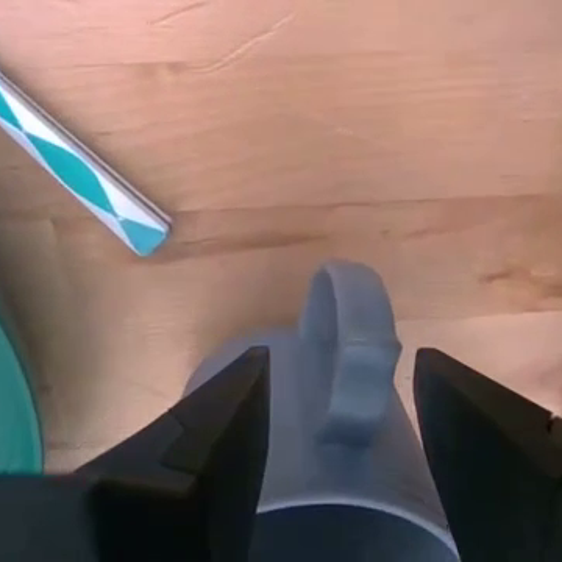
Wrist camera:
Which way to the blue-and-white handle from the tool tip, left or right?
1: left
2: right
1
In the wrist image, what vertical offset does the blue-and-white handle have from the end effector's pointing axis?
1.8cm up
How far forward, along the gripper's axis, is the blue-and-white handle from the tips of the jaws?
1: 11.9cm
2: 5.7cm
2
